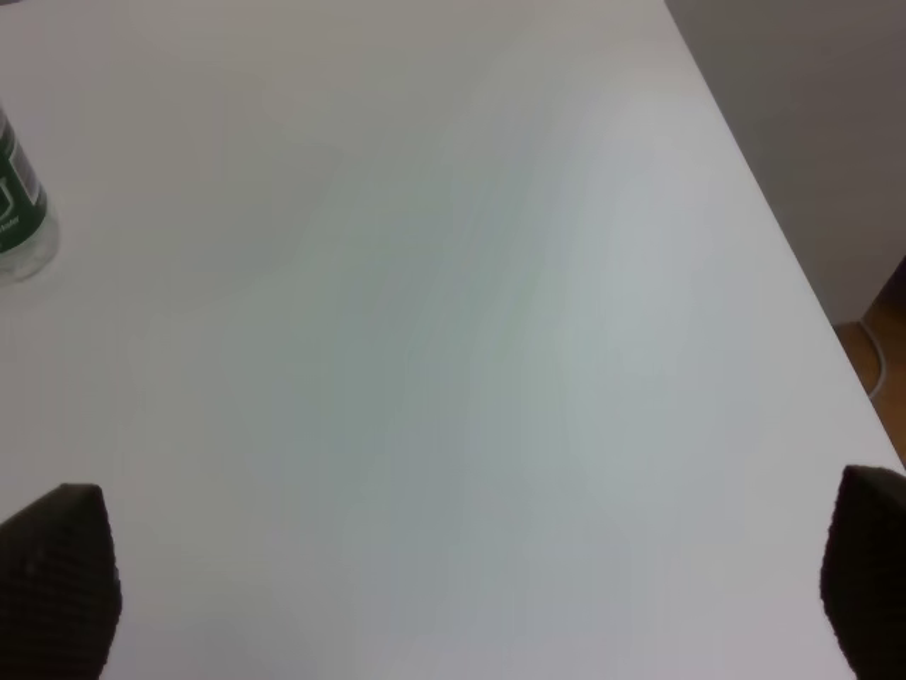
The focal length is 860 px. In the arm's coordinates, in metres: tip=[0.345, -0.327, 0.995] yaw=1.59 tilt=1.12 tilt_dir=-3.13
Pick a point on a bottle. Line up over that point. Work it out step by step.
Bottle: pixel (30, 227)
Spot straight below the gripper: below the picture
Offset right in the picture ≈ -0.188 m
Offset up in the picture ≈ 0.257 m
Picture right, in the arm's axes = (cos(yaw), sin(yaw)) = (cos(1.59), sin(1.59)) = (-0.019, 1.000)
Picture up, in the arm's axes = (-sin(yaw), cos(yaw)) = (-1.000, -0.019)
Move = offset right × picture right + offset up × picture up = -0.188 × (-0.019, 1.000) + 0.257 × (-1.000, -0.019) = (-0.253, -0.193) m
Goal = tip + move = (0.345, -0.327) + (-0.253, -0.193) = (0.092, -0.520) m
Length of the move = √((-0.253)² + (-0.193)²) = 0.318 m
Lined up before moving (within 0.02 m)? 0.318 ≥ 0.02, so no
